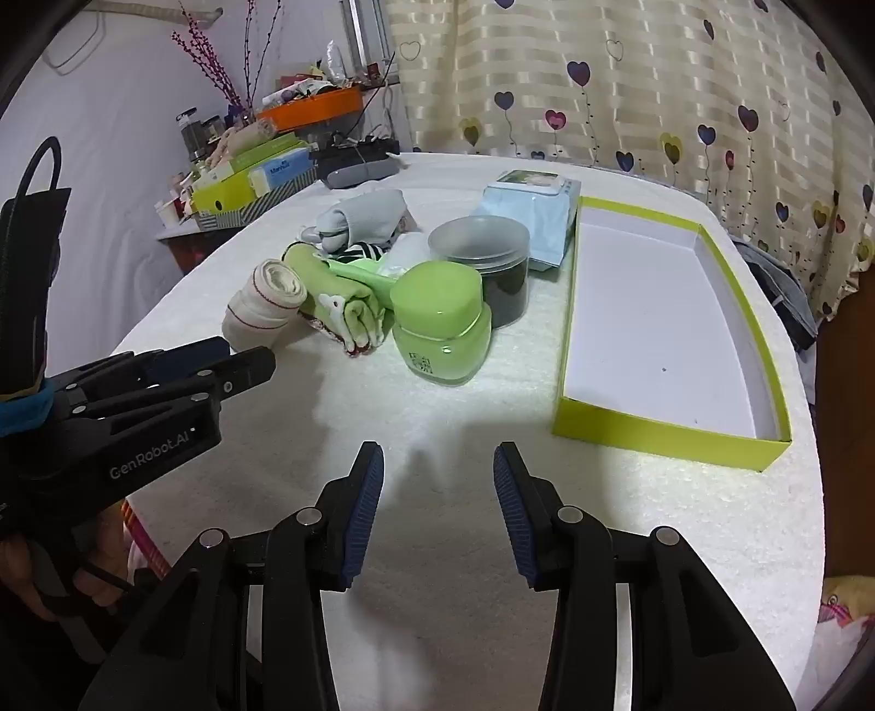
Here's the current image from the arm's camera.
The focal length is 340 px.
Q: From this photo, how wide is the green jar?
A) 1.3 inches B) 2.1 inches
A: B
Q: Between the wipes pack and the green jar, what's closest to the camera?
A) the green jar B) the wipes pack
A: A
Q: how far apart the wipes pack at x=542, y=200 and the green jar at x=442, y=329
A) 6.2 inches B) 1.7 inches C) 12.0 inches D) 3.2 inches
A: A
